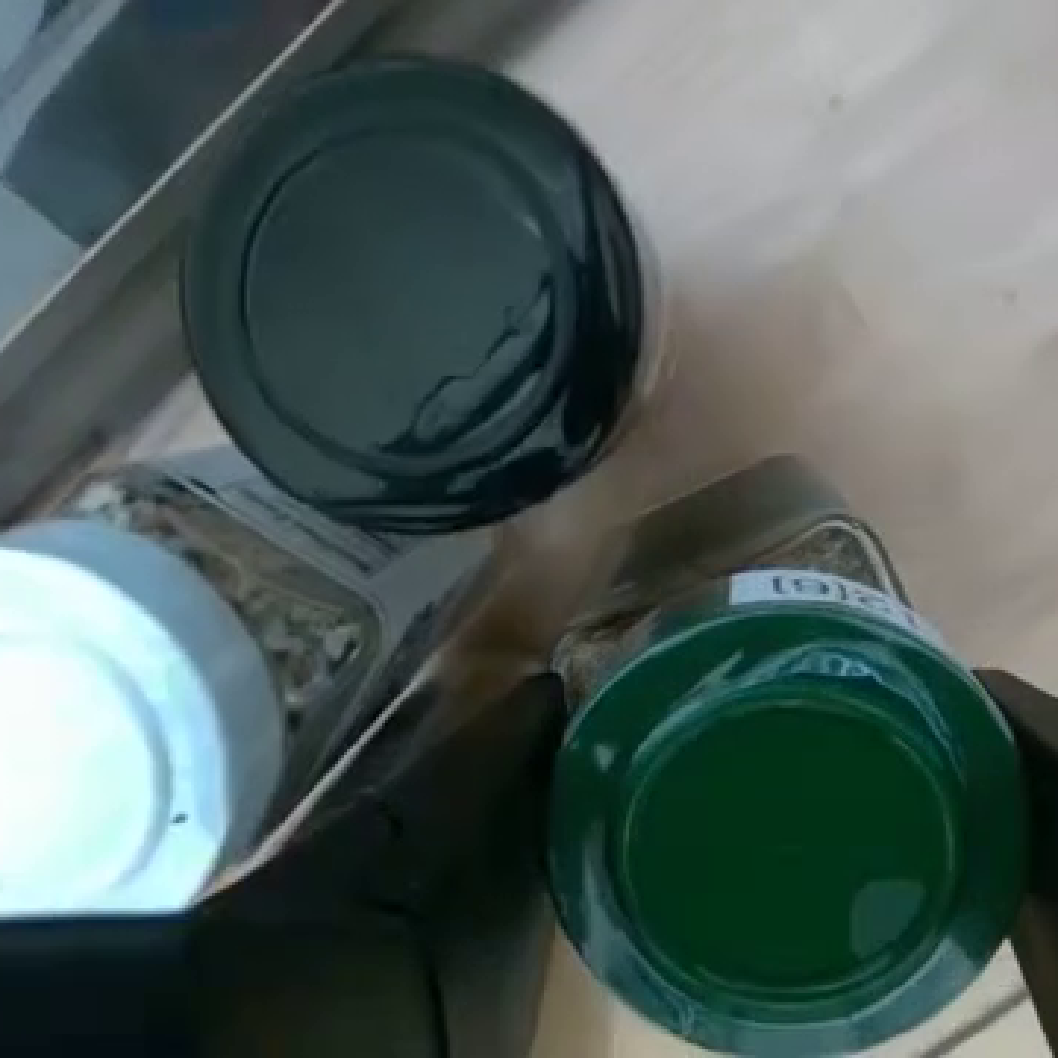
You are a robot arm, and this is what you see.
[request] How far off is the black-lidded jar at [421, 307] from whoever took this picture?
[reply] ~0.089 metres
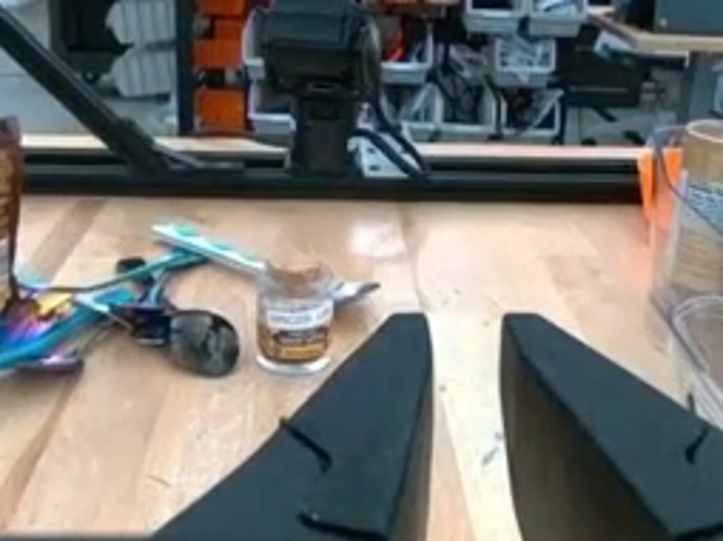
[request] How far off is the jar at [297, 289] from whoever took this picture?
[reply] ~0.483 metres
